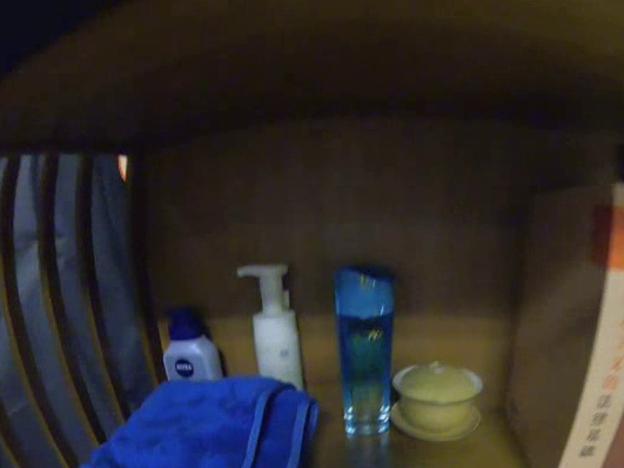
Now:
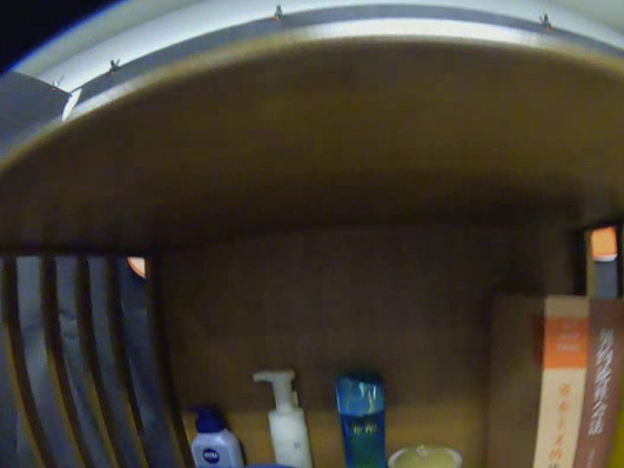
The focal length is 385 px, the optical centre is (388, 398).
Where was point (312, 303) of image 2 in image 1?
[314, 191]
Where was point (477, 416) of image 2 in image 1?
[503, 335]
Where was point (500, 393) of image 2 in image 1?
[535, 306]
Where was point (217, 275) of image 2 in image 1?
[206, 164]
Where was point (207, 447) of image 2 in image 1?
[180, 357]
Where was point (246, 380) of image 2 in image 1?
[229, 277]
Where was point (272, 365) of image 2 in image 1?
[260, 258]
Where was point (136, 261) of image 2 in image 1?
[115, 154]
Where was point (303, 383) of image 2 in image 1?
[297, 281]
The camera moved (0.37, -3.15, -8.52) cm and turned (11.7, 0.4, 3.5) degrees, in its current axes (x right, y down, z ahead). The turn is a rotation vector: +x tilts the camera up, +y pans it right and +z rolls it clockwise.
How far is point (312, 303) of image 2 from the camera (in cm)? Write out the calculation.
In image 1: (314, 191)
Lens distortion: too large to triangulate
Depth ~ 47.8 cm
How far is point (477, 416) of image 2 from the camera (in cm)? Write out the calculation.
In image 1: (503, 335)
Lens distortion: too large to triangulate
Depth ~ 52.5 cm
